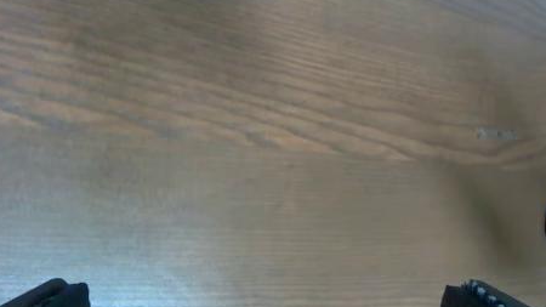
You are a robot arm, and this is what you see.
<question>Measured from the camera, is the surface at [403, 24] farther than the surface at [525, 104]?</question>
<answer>No</answer>
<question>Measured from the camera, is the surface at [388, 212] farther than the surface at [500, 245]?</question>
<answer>No</answer>
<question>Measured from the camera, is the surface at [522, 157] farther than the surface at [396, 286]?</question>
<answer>Yes</answer>
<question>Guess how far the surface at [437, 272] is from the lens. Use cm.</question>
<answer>45.4</answer>
